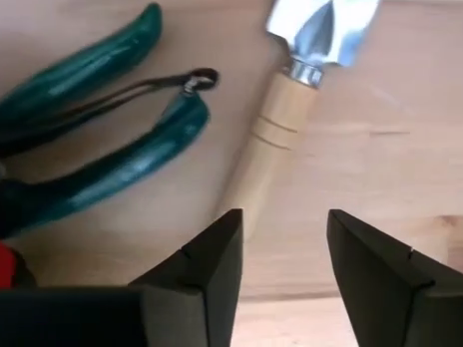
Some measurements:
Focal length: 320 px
Query: What lateral direction should the gripper take to retreat from the green-handled pruners at (124, 168)?
Result: Right.
Query: For the trowel at (284, 98) to end up at the green-handled pruners at (124, 168), does it shift right or left?
Result: Left.
Query: With the trowel at (284, 98) as the fixed target, is the green-handled pruners at (124, 168) moved down or up in the image?
Result: Up.
